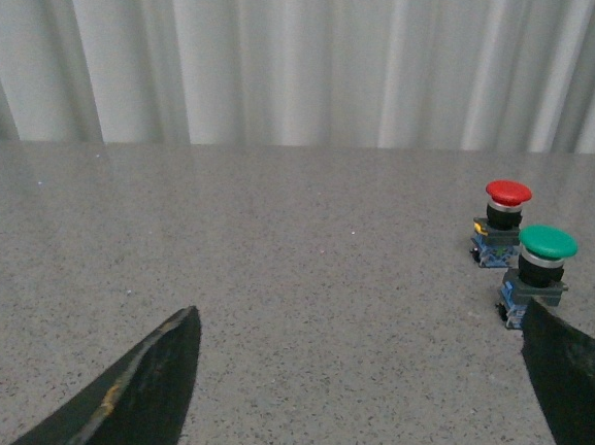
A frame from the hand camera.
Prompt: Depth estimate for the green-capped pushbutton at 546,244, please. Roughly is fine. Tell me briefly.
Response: 0.28 m.

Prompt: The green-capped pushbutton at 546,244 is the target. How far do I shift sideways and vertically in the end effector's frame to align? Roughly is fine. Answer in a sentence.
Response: The in-plane displacement from the gripper axis to the green-capped pushbutton at 546,244 amounts to 0.15 m to the right and 0.08 m down.

